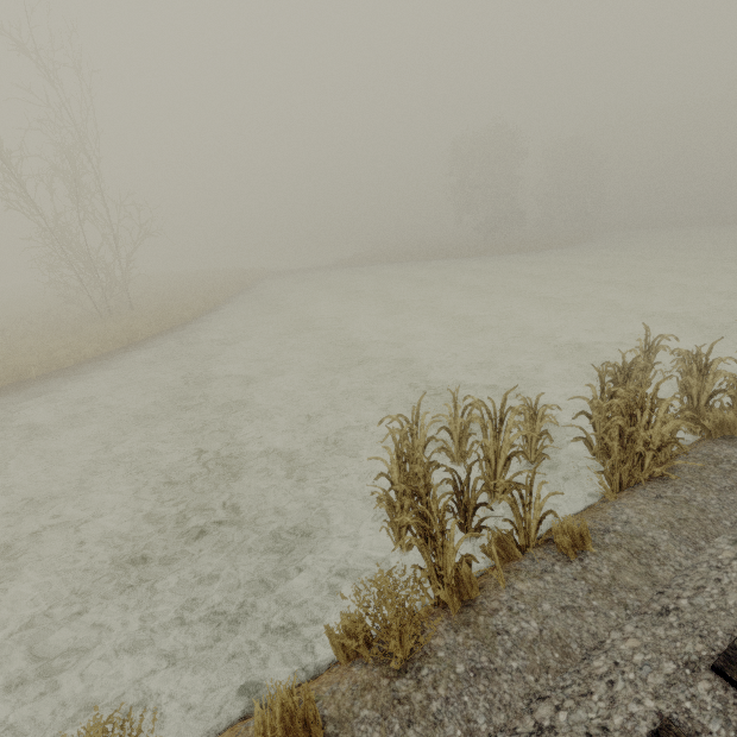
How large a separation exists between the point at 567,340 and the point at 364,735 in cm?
1241

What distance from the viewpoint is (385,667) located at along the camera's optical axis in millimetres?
3181

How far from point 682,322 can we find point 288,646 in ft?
51.1

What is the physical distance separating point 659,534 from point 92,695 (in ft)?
20.0

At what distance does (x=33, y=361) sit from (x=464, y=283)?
21965 mm

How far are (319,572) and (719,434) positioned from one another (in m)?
6.19

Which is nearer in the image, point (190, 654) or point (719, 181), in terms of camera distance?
point (190, 654)

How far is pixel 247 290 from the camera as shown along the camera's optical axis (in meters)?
28.8

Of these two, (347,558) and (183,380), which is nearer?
(347,558)

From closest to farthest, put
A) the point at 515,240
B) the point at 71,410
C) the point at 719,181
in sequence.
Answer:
the point at 71,410 → the point at 515,240 → the point at 719,181

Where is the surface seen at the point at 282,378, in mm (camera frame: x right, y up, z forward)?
(-2615, -299, 11510)

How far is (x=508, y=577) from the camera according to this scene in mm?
3884

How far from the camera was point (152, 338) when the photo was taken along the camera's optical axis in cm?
1707

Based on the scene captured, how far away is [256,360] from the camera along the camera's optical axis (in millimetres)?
13230

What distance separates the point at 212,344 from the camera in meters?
15.6

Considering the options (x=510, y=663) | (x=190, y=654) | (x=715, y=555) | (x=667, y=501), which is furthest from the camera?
(x=667, y=501)

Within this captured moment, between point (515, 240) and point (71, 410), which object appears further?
point (515, 240)

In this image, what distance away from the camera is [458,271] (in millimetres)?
29416

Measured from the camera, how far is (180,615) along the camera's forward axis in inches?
181

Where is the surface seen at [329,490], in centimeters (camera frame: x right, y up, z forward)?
(-66, -207, 650)
